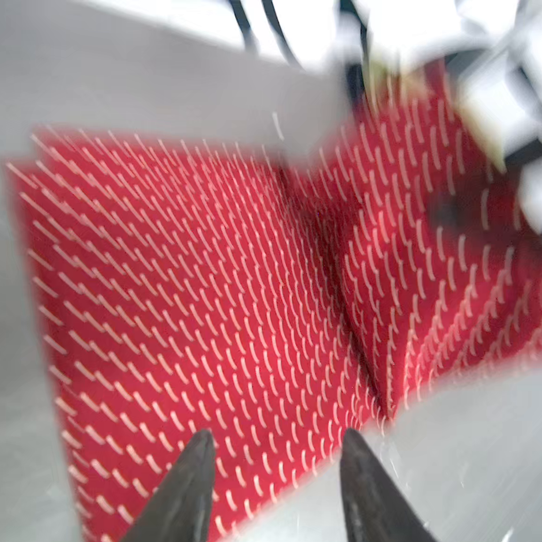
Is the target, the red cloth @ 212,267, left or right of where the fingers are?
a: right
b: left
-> b
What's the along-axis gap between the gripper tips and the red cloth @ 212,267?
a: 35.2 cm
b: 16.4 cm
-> b
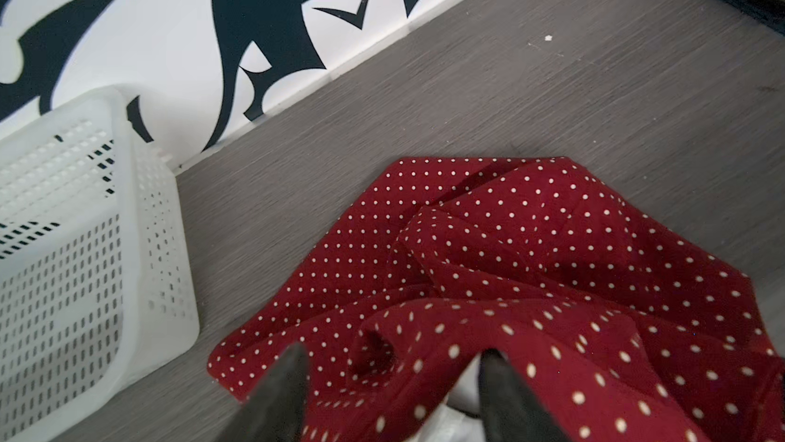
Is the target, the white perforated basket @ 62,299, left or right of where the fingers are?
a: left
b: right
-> a
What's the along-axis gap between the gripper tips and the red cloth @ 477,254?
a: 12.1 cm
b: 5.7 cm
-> a
